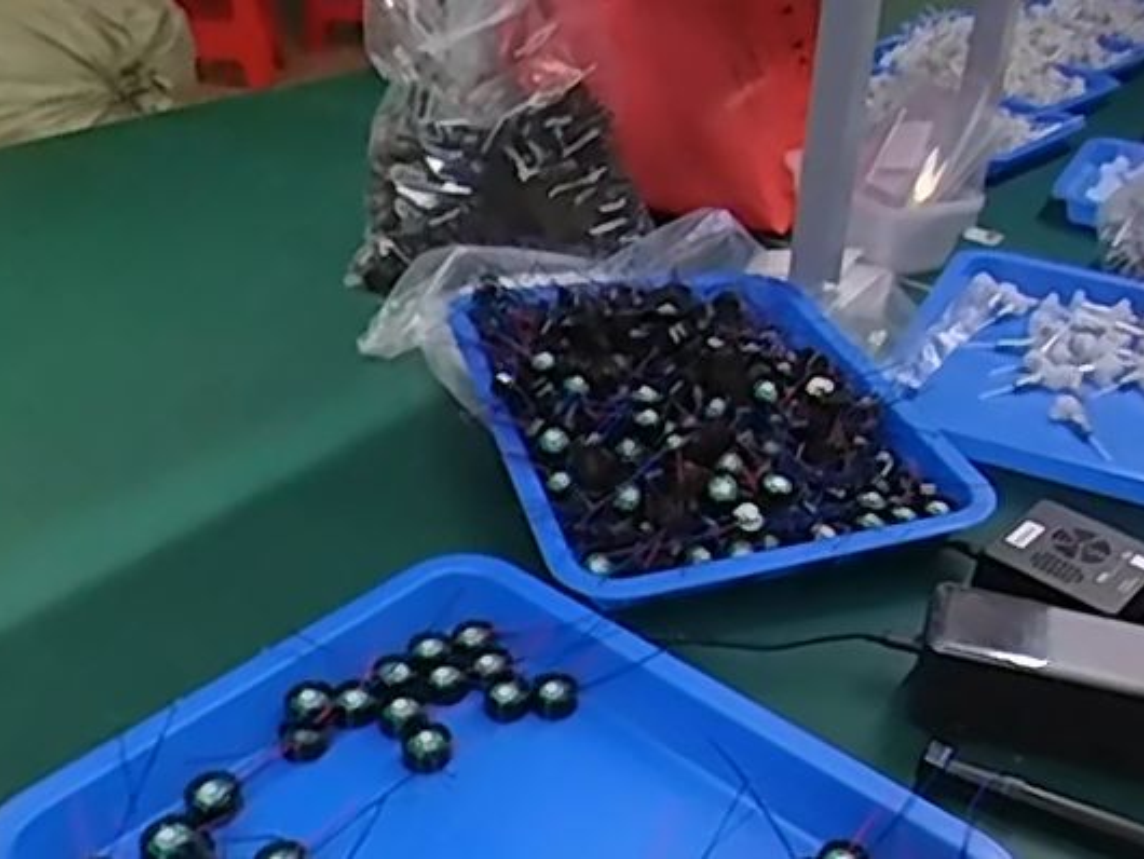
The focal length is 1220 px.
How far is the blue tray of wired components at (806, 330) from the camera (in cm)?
75.7
